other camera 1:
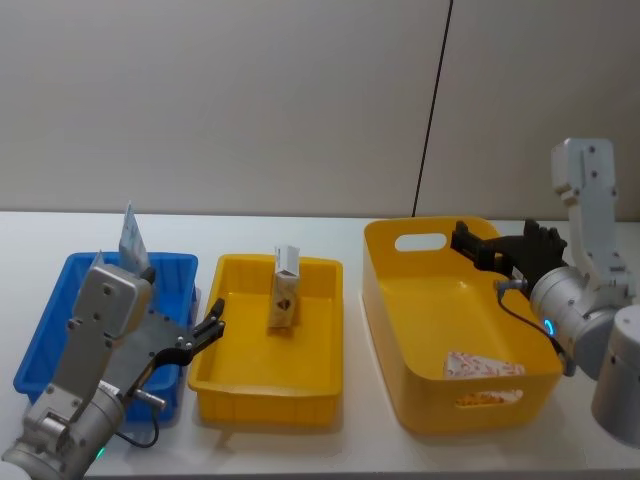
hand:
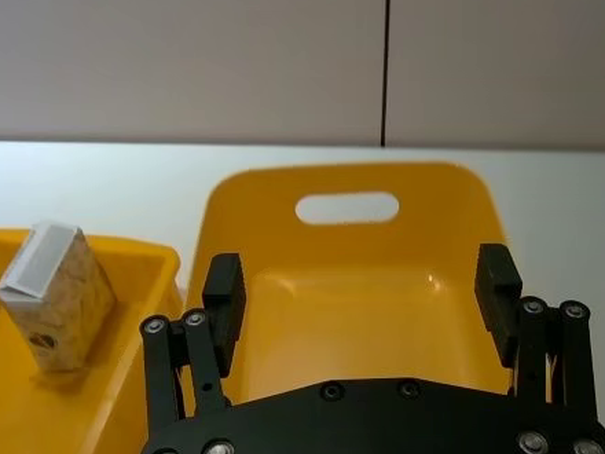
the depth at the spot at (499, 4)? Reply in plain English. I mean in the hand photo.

Measured from the camera, the spot at (499, 4) is 45.4 centimeters away.

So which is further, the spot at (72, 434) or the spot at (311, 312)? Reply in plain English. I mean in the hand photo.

Of the spot at (72, 434) and the spot at (311, 312), the more distant from the viewpoint is the spot at (311, 312).

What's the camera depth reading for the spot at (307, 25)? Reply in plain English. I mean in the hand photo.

The depth of the spot at (307, 25) is 49.7 centimeters.

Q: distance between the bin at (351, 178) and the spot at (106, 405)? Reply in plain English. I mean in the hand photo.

The real-world distance between the bin at (351, 178) and the spot at (106, 405) is approximately 22.8 centimeters.

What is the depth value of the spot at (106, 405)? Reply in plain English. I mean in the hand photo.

The estimated depth of the spot at (106, 405) from the camera is 34.2 centimeters.

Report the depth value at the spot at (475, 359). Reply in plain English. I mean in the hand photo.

Seen from the camera, the spot at (475, 359) lies at a depth of 41.3 centimeters.

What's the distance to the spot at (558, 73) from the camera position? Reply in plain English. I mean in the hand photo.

The camera is separated from the spot at (558, 73) by 49.5 centimeters.

